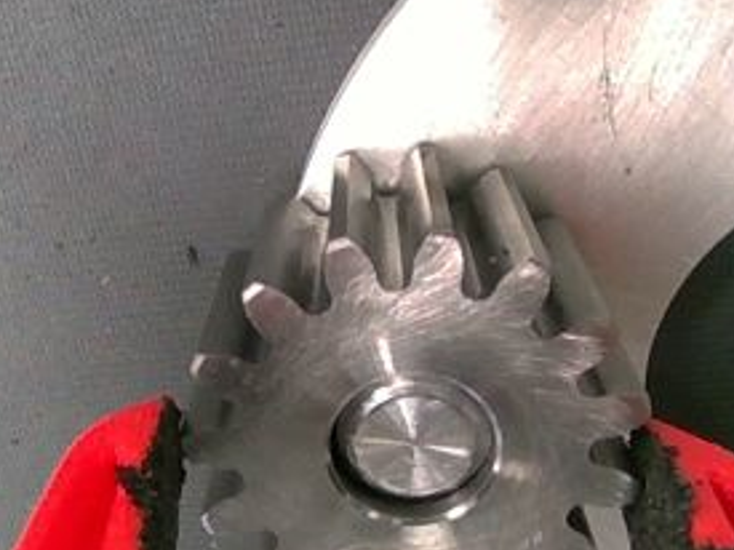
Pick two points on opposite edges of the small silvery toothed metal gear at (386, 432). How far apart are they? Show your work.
True size: about 4.0 cm
Edge pixels: (273, 546), (573, 246)
Apparent size = sqrt((573 - 273)^2 + (546 - 246)^2) = 424 px
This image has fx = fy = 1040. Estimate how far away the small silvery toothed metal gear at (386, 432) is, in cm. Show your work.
Depth = focal length * true size / apparent size = 1040 * 4.0 / 424 = 9.8 cm
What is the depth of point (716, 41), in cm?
10.4
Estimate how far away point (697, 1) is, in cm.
10.2
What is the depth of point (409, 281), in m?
0.088
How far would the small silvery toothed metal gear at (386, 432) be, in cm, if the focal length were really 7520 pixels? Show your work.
Depth = focal length * true size / apparent size = 7520 * 4.0 / 424 = 70.9 cm
